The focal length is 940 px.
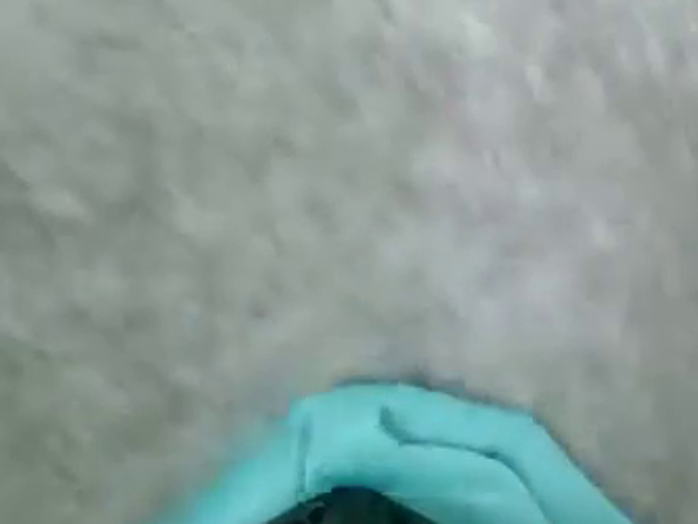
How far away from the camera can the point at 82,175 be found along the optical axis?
0.386ft

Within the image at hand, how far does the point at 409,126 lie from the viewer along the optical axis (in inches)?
4.91

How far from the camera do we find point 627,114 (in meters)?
0.13

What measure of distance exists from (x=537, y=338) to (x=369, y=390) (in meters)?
0.03

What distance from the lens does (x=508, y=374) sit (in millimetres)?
129

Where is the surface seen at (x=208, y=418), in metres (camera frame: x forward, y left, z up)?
(0.122, 0.018, -0.020)

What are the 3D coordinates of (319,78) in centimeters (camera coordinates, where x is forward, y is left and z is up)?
(12.2, 0.4, 2.3)

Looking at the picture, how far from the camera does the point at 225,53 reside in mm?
120

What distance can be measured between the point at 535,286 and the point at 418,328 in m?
0.02

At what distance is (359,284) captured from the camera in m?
0.12

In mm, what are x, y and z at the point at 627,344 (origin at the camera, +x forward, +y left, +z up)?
(133, -40, -12)

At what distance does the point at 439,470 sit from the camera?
0.393 ft

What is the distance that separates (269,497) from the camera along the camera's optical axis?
0.12 metres

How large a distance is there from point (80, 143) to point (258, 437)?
42mm

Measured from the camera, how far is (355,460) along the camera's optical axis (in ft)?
0.39

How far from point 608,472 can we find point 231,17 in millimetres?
81

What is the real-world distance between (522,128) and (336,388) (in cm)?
4.3
